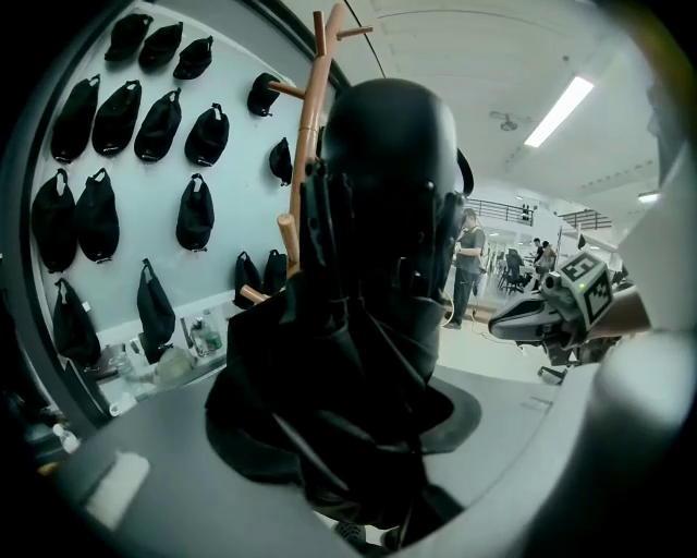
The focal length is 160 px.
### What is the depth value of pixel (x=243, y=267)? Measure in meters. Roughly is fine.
0.66 meters

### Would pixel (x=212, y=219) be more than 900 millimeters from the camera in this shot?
no

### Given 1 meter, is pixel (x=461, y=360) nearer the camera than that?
no

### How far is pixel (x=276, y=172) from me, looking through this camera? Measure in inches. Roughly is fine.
28 inches

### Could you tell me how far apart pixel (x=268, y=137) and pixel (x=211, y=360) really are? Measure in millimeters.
1199 millimeters

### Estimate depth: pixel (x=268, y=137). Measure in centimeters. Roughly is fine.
63 centimeters

